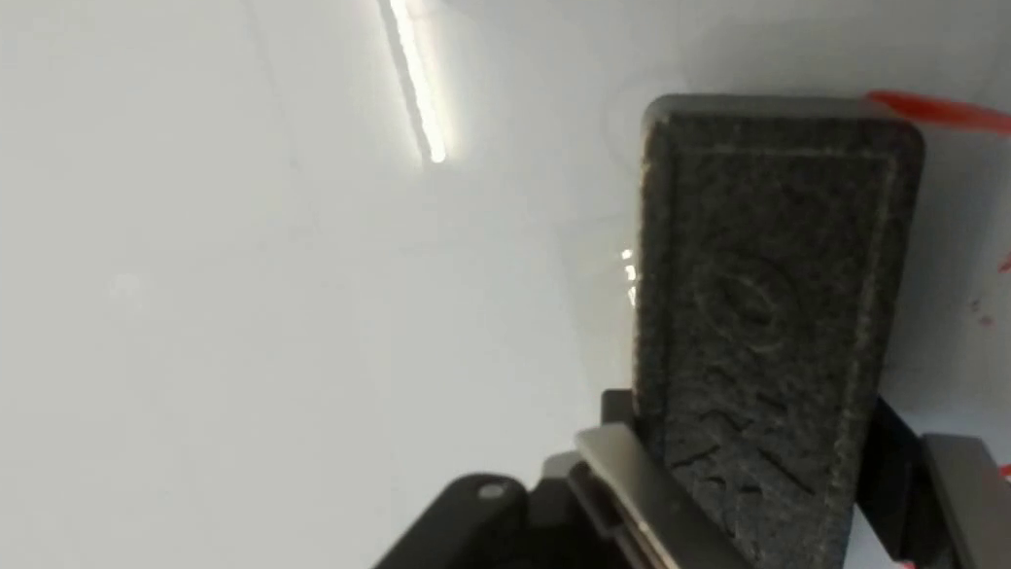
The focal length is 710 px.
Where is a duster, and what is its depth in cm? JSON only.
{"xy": [773, 250], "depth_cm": 13.5}
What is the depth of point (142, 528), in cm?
23.5
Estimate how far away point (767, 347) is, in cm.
14.2
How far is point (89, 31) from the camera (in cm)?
17.5
